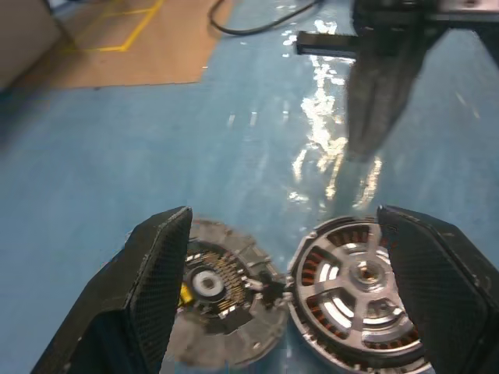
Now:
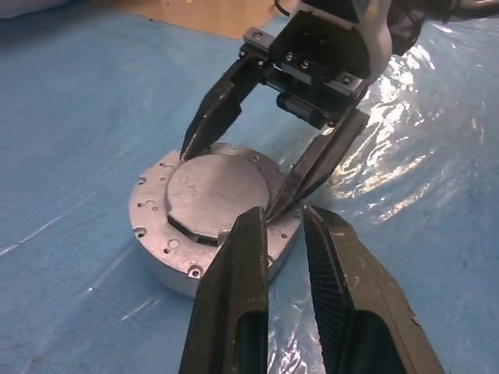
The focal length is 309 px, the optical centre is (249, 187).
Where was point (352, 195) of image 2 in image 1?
hidden
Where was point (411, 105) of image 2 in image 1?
hidden
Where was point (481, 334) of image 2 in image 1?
out of view
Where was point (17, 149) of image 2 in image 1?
[57, 303]
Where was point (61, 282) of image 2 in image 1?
out of view
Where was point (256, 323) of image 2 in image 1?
on the gripper
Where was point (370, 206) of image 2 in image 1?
hidden
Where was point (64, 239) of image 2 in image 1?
out of view
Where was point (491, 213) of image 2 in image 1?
out of view
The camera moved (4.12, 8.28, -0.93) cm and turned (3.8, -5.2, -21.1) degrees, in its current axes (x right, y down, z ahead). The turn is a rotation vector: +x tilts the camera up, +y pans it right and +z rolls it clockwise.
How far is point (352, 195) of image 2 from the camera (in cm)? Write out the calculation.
Match in image 1: hidden, so can't triangulate
Depth by eye ~ 22.4 cm
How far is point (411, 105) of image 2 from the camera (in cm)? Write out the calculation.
Match in image 1: hidden, so can't triangulate
Depth by eye ~ 31.2 cm
